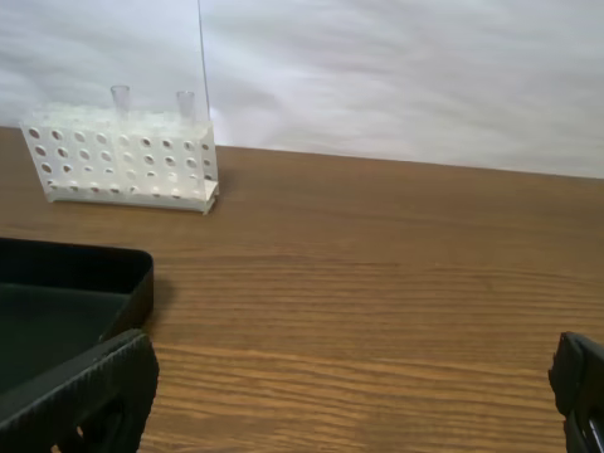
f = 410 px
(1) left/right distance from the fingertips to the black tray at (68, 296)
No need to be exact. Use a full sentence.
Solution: The lateral offset of the black tray at (68, 296) from the gripper fingertips is 24 cm to the left.
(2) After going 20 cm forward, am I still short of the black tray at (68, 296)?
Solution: no
